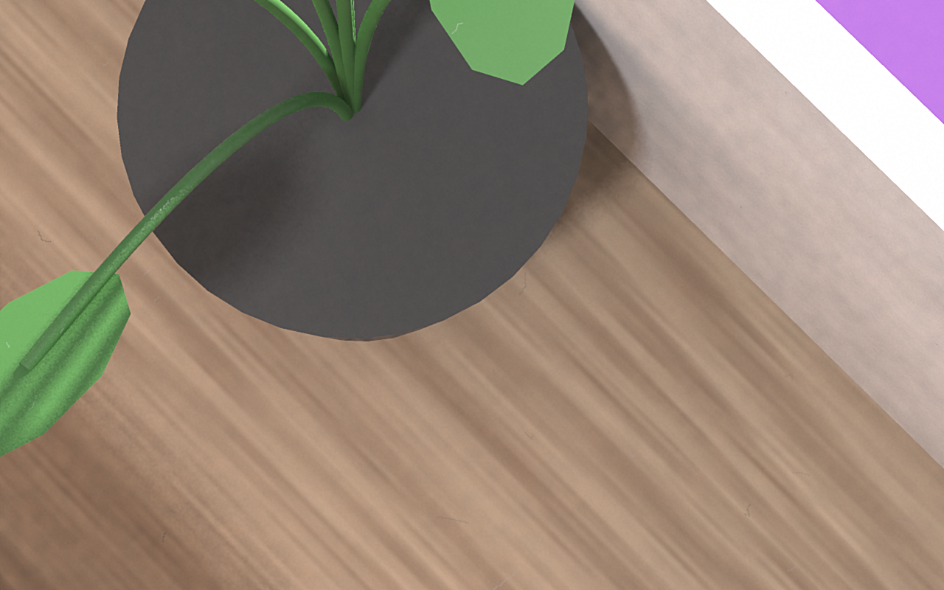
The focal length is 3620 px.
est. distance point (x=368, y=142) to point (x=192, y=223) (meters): 0.055
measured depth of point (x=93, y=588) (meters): 1.136
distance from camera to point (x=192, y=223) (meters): 1.034
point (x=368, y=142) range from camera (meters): 1.038
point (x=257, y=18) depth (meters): 1.045
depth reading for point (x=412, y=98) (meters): 1.041
